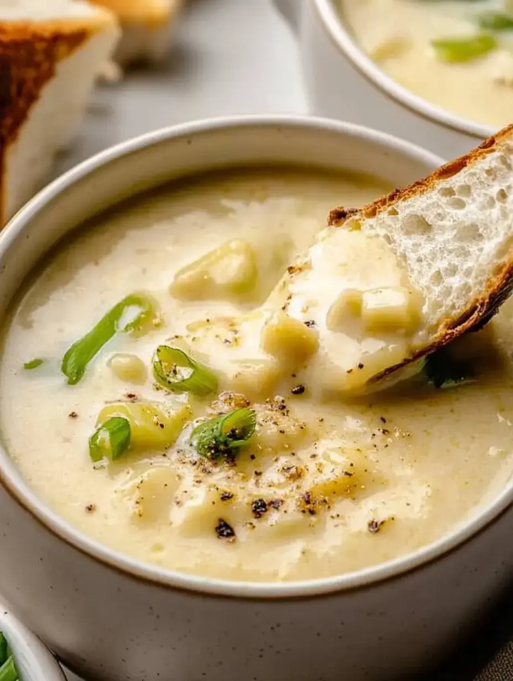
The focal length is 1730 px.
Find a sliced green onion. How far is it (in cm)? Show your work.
Pixel: (105, 329)
Endpoints: (62, 371), (150, 297)
Apparent span = sqrt((150 - 62)**2 + (371 - 297)**2) = 115 px
Physical span ~ 2.5 cm
Depth = focal length * physical span / apparent span = 1730 * 2.5 / 115 = 37.6 cm
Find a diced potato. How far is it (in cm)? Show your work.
Pixel: (150, 422)
Endpoints: (98, 417), (183, 425)
Apparent span = sqrt((183 - 98)**2 + (425 - 417)**2) = 85 px
Physical span ~ 1.7 cm
Depth = focal length * physical span / apparent span = 1730 * 1.7 / 85 = 34.6 cm
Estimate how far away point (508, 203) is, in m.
0.369
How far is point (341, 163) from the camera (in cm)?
40.8
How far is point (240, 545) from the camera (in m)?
0.333
